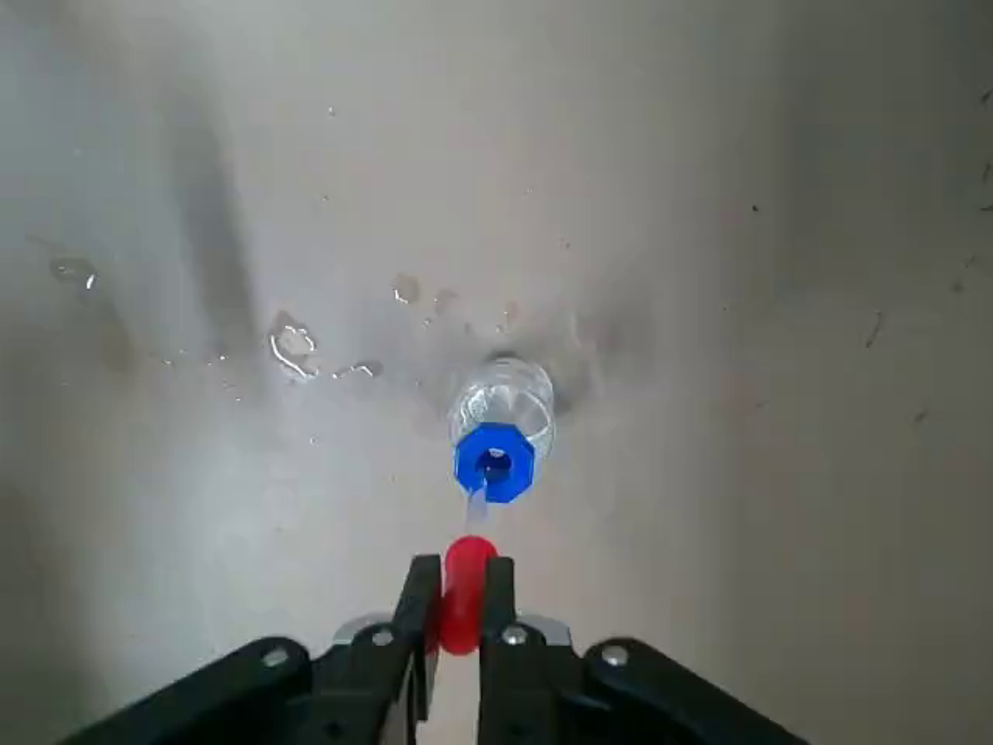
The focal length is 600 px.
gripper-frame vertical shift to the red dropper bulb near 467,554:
up: 0.7 centimeters
